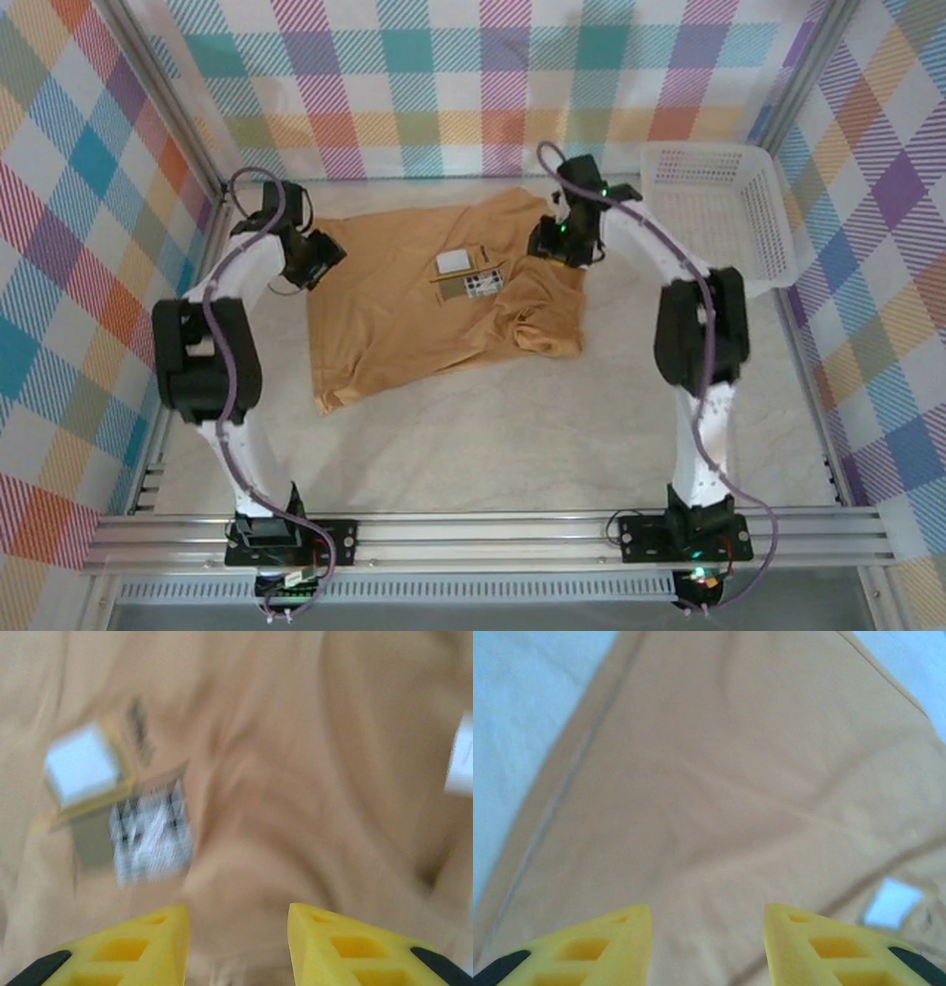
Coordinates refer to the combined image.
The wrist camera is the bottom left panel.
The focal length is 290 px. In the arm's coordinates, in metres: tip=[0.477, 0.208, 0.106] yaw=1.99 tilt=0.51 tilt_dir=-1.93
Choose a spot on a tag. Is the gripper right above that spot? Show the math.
Tag: pixel (81, 764)
Where the gripper would land: (293, 851)
Offset right in the picture ≈ -0.174 m
Offset up in the picture ≈ 0.058 m
Picture right, in the arm's axes = (cos(yaw), sin(yaw)) = (cos(1.99), sin(1.99)) = (-0.407, 0.913)
Picture up, in the arm's axes = (-sin(yaw), cos(yaw)) = (-0.913, -0.407)
Move = offset right × picture right + offset up × picture up = -0.174 × (-0.407, 0.913) + 0.058 × (-0.913, -0.407) = (0.018, -0.182) m
Goal = tip + move = (0.477, 0.208) + (0.018, -0.182) = (0.495, 0.026) m
Distance to move = √(0.018² + (-0.182)²) = 0.183 m
Lined up (within 0.02 m)? 0.183 ≥ 0.02, so no
